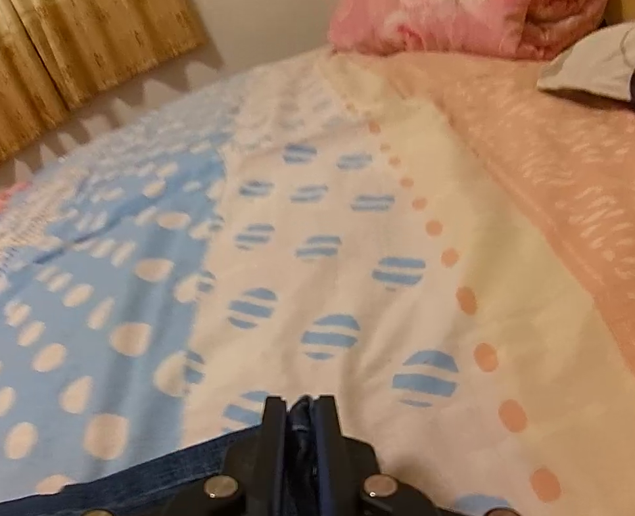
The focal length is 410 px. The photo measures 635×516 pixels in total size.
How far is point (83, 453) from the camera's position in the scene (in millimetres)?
178

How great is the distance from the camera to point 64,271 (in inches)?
14.37

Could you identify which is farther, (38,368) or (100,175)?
(100,175)

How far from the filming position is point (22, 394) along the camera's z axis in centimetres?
23.1

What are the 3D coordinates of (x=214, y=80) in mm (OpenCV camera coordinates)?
(-471, -855, 1740)

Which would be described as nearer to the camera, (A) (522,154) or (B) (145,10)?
(A) (522,154)

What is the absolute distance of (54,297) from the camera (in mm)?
328

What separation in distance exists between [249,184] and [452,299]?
0.23 metres

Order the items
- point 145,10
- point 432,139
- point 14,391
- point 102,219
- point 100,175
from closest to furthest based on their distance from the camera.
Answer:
point 14,391 < point 432,139 < point 102,219 < point 100,175 < point 145,10

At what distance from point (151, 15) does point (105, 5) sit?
0.768ft

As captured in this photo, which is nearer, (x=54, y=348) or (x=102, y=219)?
(x=54, y=348)

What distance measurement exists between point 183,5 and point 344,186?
1.68 m

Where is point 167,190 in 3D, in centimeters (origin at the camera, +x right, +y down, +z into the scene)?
(-16.7, -7.9, 42.8)

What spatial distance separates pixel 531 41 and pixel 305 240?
1.584 ft

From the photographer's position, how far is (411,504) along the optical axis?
6.9cm

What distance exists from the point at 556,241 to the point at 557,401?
10.1cm

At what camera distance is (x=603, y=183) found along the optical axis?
223 millimetres

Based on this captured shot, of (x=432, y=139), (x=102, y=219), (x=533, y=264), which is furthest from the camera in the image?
(x=102, y=219)

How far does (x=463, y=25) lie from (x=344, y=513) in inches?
25.29

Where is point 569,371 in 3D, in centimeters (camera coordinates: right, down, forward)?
(11.0, 4.5, 14.4)

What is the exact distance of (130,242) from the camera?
1.166 ft

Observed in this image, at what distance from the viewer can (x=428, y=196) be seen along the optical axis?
0.27 meters

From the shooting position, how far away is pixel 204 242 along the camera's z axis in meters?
0.31
